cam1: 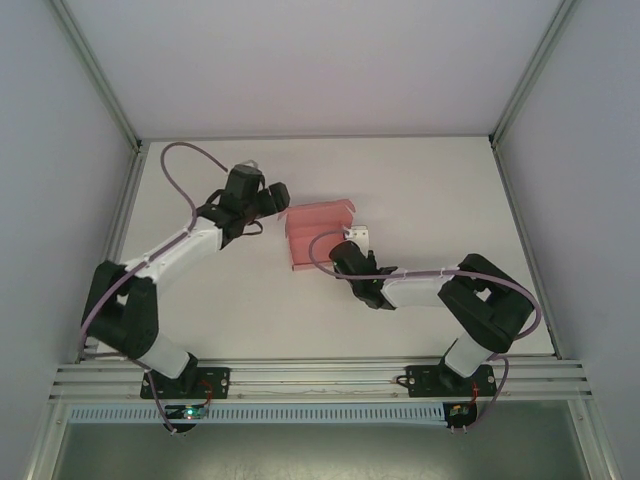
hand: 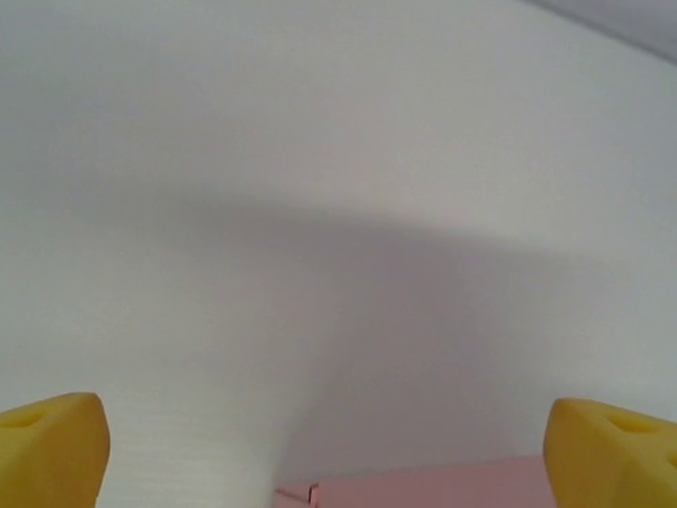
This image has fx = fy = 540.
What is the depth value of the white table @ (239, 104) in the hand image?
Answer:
Around 0.297 metres.
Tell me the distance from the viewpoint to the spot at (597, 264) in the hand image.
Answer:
Around 0.386 metres.
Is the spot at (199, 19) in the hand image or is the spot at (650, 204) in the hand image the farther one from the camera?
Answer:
The spot at (650, 204) in the hand image.
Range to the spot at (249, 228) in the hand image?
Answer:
Around 0.280 metres.
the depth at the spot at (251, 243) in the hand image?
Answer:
Around 0.278 metres.
